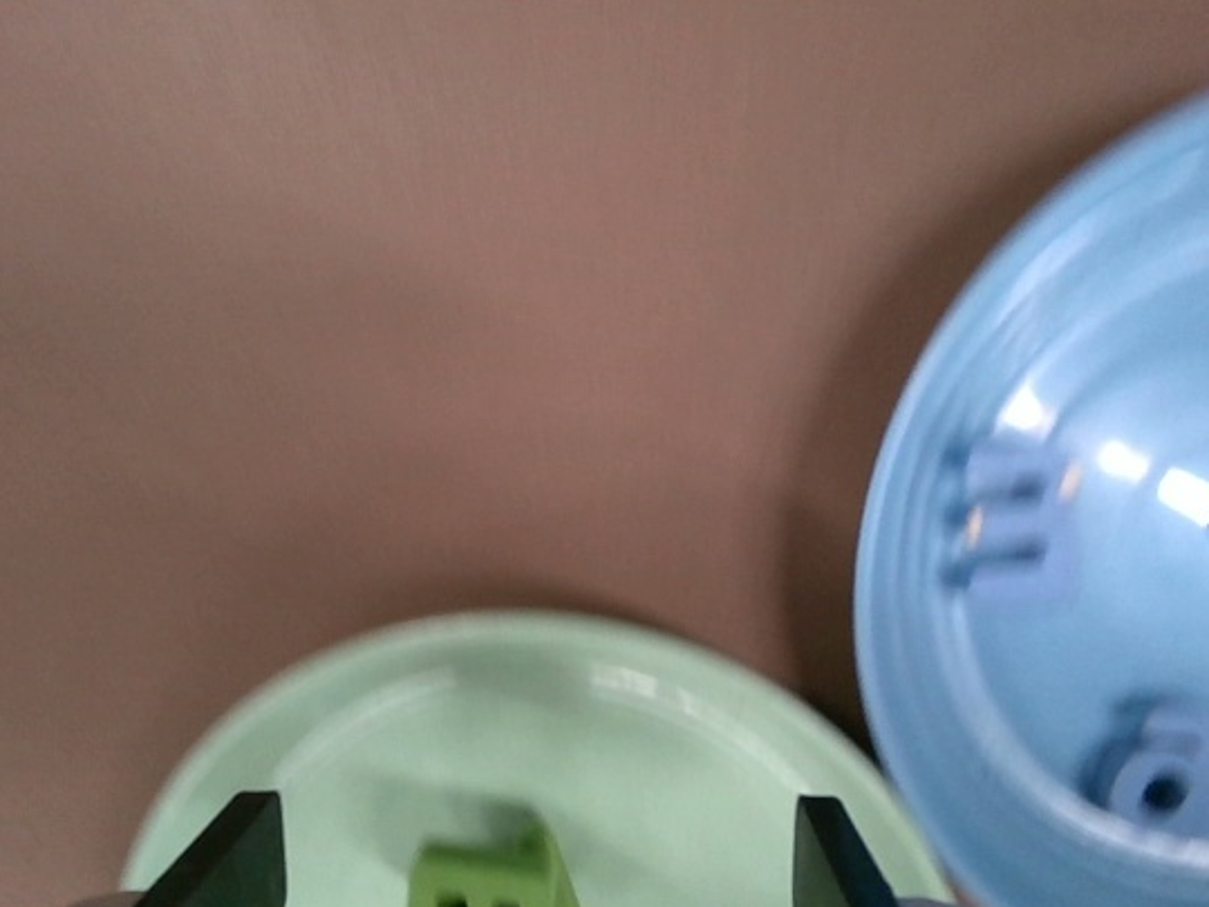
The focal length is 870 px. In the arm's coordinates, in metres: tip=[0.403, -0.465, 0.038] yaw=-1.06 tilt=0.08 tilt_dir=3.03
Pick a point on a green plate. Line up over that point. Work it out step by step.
Green plate: at (663, 762)
Going straight down, the gripper lands at: (559, 745)
Gap right in the picture ≈ 0.024 m
Gap up in the picture ≈ -0.003 m
Picture right, in the arm's axes = (cos(yaw), sin(yaw)) = (cos(-1.06), sin(-1.06)) = (0.489, -0.872)
Picture up, in the arm's axes = (-sin(yaw), cos(yaw)) = (0.872, 0.489)
Move = gap right × picture right + gap up × picture up = 0.024 × (0.489, -0.872) + (-0.003) × (0.872, 0.489) = (0.009, -0.022) m
Goal = tip + move = (0.403, -0.465) + (0.009, -0.022) = (0.412, -0.487) m
Length of the move = √(0.009² + (-0.022)²) = 0.024 m
Lined up before the move (within 0.02 m)? 0.024 ≥ 0.02, so no
